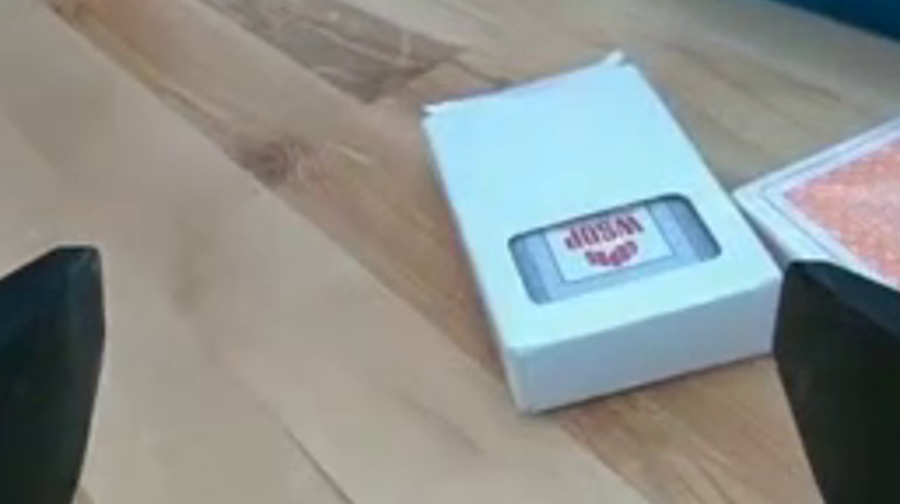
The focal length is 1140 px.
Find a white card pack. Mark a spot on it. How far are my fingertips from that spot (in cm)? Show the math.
Where the fingertips would meet: at (447, 299), depth: about 10.9 cm
White card pack: at (628, 274), depth: about 24.7 cm
Ahead = object depth - fingertip depth = 24.7 - 10.9 = 13.8 cm
Right of the fingertips: about 5.3 cm
Down from the fingertips: about 1.8 cm
Total distance = sqrt(ahead^2 + right^2 + down^2) = sqrt(13.8^2 + 5.3^2 + 1.8^2) = 14.9 cm
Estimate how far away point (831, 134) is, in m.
0.299
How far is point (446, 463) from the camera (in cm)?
24.1
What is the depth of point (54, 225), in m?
0.344
